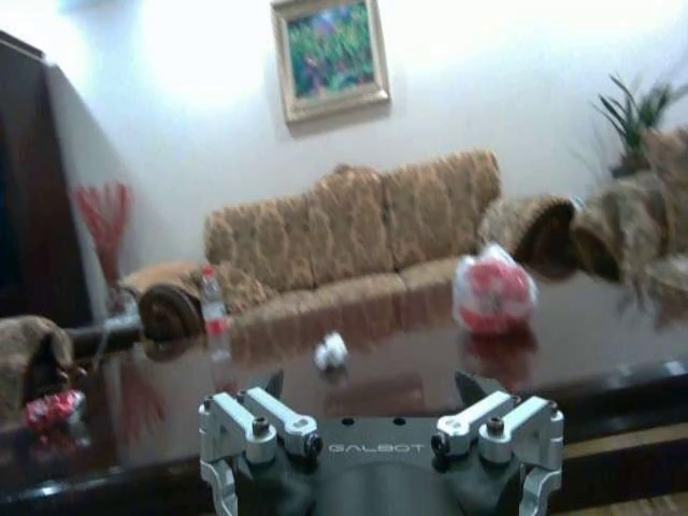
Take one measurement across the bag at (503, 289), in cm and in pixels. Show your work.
Physical span ≈ 16.4 cm
Opposite edges: (453, 289), (536, 289)
Span in pixels = 536 − 453 = 83 px
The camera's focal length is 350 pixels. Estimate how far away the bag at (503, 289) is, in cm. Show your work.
Depth = focal length × physical span ÷ span in pixels = 350 × 16.4 ÷ 83 = 69.2 cm
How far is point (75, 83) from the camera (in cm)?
263.6
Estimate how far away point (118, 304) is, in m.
2.533
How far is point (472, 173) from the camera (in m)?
2.181
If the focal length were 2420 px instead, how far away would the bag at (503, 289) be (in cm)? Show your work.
Depth = focal length × physical span ÷ span in pixels = 2420 × 16.4 ÷ 83 = 478.2 cm
